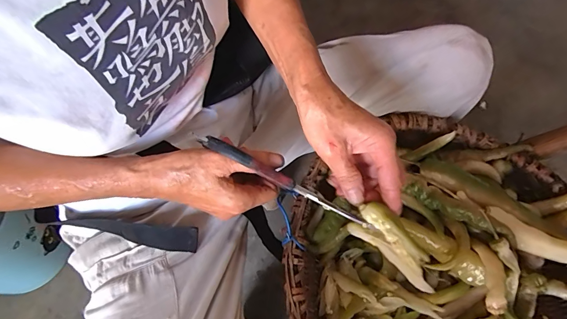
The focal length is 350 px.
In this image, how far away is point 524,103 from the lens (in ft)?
3.397

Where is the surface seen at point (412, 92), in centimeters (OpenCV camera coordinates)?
(16.8, -8.6, 45.6)

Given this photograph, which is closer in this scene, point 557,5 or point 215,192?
point 215,192

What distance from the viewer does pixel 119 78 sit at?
0.272 meters

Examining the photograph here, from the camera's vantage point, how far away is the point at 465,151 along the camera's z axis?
18.80 inches

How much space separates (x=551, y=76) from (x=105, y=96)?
4.031 feet

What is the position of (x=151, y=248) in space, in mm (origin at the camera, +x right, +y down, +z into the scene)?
(-156, 105, 413)

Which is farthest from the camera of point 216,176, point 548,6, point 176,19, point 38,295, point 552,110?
point 548,6

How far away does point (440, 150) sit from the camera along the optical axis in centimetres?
48.9

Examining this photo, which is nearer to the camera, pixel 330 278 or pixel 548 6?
pixel 330 278

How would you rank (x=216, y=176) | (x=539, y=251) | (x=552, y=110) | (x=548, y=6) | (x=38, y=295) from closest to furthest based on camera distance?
1. (x=216, y=176)
2. (x=539, y=251)
3. (x=38, y=295)
4. (x=552, y=110)
5. (x=548, y=6)

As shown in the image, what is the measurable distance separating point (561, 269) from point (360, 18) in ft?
3.000

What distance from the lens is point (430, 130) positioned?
0.481m

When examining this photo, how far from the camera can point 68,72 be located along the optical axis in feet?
0.788

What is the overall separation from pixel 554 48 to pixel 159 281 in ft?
4.260

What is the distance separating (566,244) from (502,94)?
2.682ft

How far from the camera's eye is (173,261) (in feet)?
1.332

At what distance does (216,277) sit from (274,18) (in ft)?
0.921

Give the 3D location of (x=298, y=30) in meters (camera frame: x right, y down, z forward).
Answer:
(0.014, -0.121, 0.330)

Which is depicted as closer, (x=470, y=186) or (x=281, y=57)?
(x=281, y=57)

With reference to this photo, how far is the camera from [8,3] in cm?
19.0

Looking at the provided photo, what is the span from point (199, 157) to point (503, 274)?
337 mm

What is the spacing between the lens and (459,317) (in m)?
0.401
